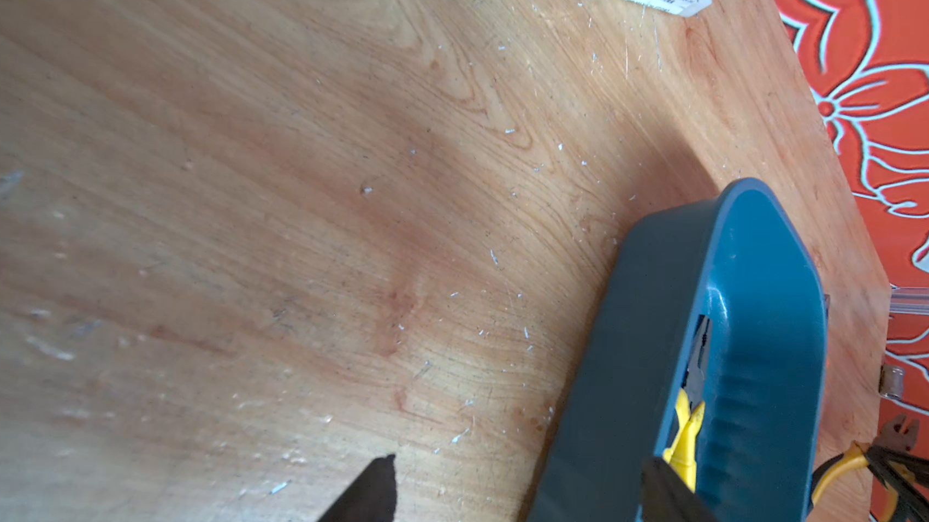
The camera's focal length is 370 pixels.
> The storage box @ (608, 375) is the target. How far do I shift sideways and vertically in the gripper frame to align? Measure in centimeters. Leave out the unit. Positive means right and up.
[4.6, -3.4]
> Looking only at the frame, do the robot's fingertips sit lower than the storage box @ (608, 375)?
yes
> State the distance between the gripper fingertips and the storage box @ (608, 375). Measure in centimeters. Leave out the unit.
9.2
